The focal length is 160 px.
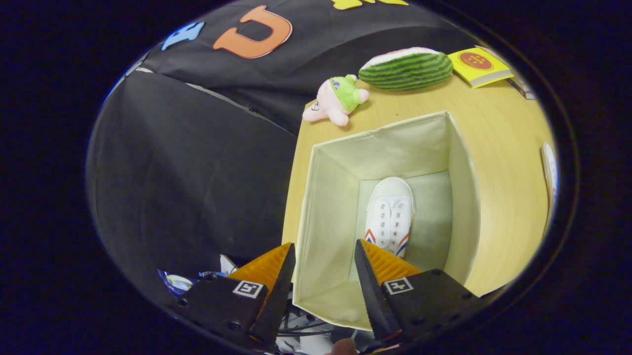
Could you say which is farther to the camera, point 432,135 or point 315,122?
point 315,122

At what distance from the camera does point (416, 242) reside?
22.9 centimetres

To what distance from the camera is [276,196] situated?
87.6cm

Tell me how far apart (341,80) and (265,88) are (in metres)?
0.408

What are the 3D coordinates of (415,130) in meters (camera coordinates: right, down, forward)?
(0.114, -0.068, 0.158)

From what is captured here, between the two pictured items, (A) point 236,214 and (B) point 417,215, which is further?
(A) point 236,214

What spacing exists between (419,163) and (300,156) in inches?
16.48

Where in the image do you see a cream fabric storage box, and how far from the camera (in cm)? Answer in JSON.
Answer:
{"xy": [325, 197], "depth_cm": 24.2}

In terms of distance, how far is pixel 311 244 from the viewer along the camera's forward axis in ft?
0.674

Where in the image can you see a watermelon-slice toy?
[405, 68]

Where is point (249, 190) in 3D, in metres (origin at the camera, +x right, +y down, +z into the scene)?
(-0.369, 0.066, 0.763)

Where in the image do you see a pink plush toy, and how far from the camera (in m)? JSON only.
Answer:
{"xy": [336, 101], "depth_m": 0.404}

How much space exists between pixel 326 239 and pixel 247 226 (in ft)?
2.295

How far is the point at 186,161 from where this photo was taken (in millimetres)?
515

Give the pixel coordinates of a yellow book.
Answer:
(481,65)

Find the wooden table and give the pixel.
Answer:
(503, 162)

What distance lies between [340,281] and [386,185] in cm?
23.9

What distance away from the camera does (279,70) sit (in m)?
0.498

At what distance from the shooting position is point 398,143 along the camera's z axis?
0.628ft

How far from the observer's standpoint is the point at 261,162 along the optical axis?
2.606ft

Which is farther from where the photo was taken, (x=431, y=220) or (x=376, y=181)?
(x=376, y=181)

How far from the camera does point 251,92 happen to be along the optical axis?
0.601 m
